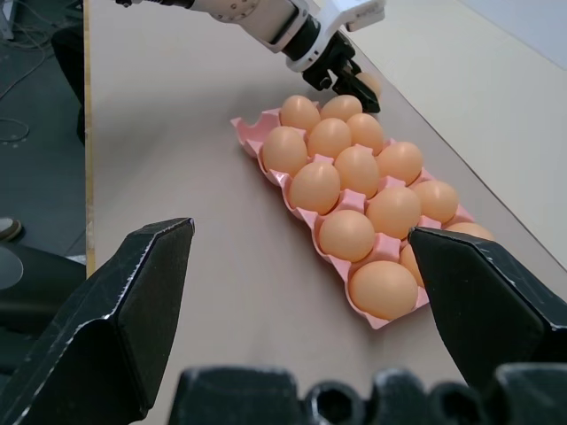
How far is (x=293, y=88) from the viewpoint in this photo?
44.8 cm

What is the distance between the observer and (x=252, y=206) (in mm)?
309

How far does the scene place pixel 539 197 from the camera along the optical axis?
1.196 ft

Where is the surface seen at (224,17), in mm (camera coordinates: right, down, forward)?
(-53, -184, 330)

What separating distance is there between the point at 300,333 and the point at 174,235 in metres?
0.176

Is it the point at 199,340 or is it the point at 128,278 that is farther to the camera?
the point at 199,340

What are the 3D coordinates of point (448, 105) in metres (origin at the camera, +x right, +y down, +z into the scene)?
(0.225, -0.141, 0.467)

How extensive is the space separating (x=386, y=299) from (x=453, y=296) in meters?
0.153

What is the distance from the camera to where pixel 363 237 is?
0.249 m

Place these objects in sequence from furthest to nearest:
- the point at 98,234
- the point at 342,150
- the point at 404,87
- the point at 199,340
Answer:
the point at 404,87 → the point at 342,150 → the point at 98,234 → the point at 199,340

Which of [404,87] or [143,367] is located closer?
[143,367]

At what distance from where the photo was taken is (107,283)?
6.3 centimetres

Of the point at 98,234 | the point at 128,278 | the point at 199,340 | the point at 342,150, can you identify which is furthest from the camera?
the point at 342,150

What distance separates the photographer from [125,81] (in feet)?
1.347

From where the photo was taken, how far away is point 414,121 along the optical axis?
0.430 metres

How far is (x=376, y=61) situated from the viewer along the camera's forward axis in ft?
1.728

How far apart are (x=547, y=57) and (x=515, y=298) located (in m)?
0.742

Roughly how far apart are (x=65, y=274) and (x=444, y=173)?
1.483 ft

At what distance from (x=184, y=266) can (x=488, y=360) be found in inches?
2.91

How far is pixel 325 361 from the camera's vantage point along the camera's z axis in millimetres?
228

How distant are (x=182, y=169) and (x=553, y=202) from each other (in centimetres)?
37.9

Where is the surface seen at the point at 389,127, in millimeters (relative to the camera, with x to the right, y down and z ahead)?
(129, -98, 414)

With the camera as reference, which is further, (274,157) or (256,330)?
(274,157)
